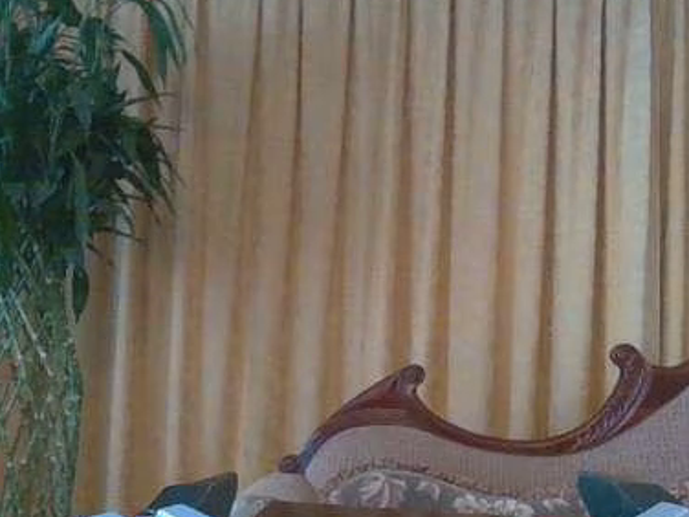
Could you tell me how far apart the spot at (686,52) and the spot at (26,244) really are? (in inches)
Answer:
84.0
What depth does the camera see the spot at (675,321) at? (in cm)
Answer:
233.3
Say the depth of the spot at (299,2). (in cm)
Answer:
260.5
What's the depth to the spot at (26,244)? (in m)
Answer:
1.892
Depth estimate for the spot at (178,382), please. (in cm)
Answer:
249.7
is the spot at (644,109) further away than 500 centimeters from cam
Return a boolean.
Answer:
False
